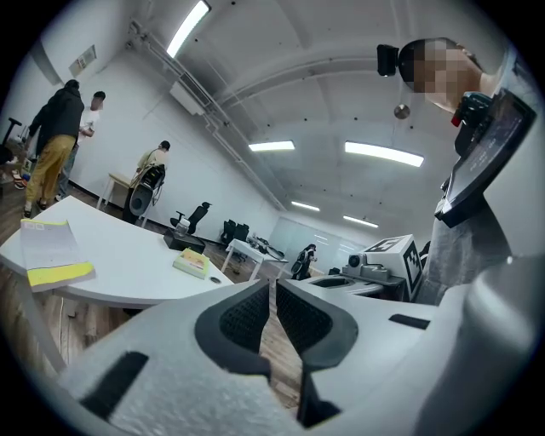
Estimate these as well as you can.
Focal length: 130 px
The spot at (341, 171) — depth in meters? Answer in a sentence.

Its depth is about 3.53m.

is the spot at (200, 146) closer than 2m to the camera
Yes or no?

No

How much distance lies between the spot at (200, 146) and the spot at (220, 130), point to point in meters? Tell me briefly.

Estimated: 0.78m.

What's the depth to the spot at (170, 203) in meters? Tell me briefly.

Somewhere near 2.95m.

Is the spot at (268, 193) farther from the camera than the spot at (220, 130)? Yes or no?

Yes

